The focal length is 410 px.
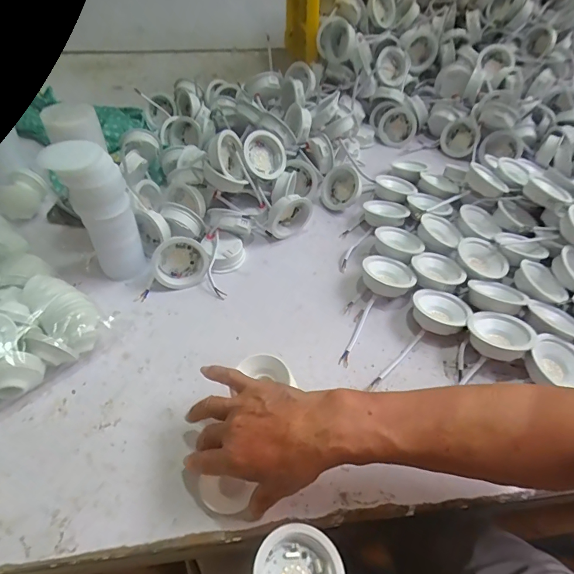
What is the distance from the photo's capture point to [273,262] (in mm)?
582

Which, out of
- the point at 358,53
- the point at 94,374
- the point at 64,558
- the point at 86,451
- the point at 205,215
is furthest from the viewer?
the point at 358,53

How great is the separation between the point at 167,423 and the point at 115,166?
294 mm

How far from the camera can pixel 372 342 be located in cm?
49.6

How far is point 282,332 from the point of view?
0.509 m

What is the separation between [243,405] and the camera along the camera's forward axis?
0.340 m

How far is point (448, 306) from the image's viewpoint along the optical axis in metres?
0.515

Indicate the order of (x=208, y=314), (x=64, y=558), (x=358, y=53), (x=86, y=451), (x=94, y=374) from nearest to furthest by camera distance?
(x=64, y=558)
(x=86, y=451)
(x=94, y=374)
(x=208, y=314)
(x=358, y=53)

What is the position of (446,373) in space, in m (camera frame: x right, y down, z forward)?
(0.183, 0.099, 0.469)

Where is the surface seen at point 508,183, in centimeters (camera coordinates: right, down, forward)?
(34.8, -16.3, 64.4)

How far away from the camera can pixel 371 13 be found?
2.755 feet

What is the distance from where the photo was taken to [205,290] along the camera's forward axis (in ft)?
1.797

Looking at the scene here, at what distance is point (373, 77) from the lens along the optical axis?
0.852 meters

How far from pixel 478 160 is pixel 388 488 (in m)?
0.621

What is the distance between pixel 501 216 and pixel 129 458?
0.592 metres

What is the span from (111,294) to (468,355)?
1.495 ft

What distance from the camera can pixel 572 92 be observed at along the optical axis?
79.4cm

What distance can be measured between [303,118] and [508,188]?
1.131ft

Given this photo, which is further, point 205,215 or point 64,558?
point 205,215

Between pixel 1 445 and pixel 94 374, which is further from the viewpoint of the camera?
pixel 94 374

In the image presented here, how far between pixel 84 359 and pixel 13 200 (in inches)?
12.59

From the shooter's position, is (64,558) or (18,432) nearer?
(64,558)

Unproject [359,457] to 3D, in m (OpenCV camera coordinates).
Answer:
(0.053, 0.124, 0.297)
